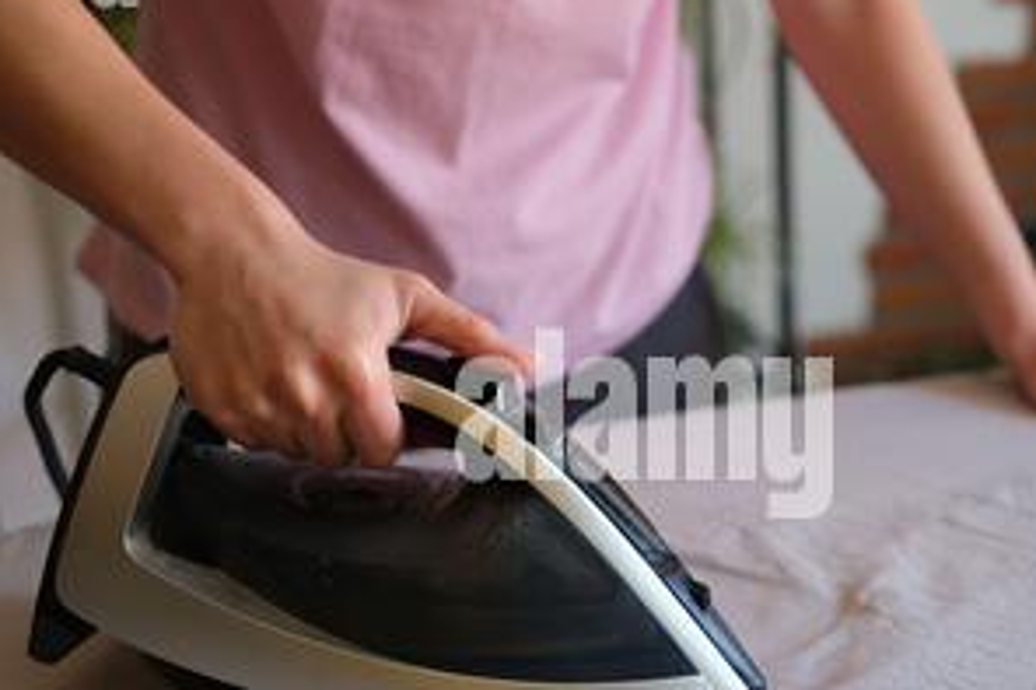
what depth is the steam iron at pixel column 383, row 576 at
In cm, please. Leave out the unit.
102.1
